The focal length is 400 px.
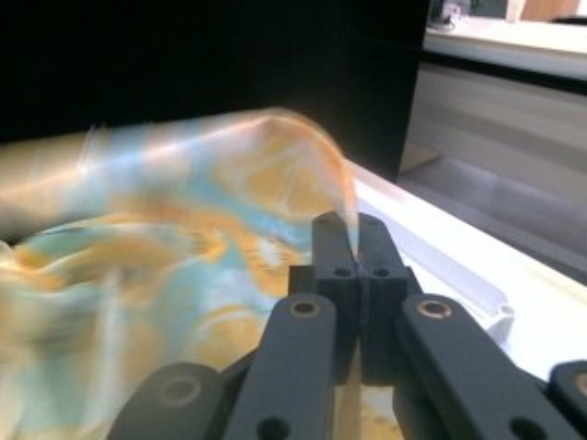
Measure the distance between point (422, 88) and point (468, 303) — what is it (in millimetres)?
1484

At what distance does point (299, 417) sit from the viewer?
47 millimetres

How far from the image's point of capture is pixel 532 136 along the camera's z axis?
55.34 inches

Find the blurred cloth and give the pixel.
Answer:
(151, 239)

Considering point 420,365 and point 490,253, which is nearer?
point 420,365

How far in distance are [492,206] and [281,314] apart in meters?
1.979

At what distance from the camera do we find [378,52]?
51.26 inches

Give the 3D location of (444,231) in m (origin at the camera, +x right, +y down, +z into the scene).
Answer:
(0.211, 0.016, 0.547)

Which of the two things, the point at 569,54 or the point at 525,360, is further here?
the point at 569,54

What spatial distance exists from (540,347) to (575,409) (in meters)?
0.394

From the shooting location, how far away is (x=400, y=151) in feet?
5.234

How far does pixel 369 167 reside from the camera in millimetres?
1528

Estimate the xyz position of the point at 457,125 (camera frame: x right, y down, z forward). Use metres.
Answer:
(0.686, -0.396, 1.636)

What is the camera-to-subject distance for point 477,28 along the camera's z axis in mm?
1555

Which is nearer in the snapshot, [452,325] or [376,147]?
[452,325]

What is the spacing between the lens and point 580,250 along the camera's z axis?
144.1 centimetres

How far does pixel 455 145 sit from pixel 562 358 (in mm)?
1466

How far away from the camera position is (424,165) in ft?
7.247
